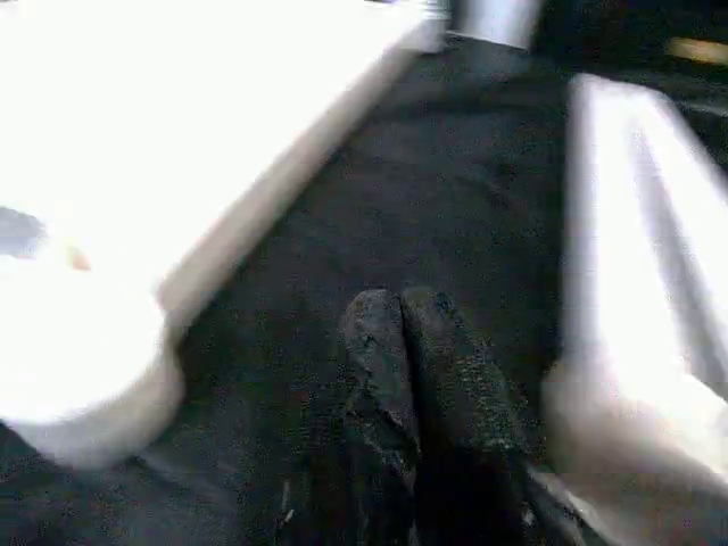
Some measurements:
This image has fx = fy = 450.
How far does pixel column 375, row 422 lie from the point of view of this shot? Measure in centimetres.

About 8 centimetres.

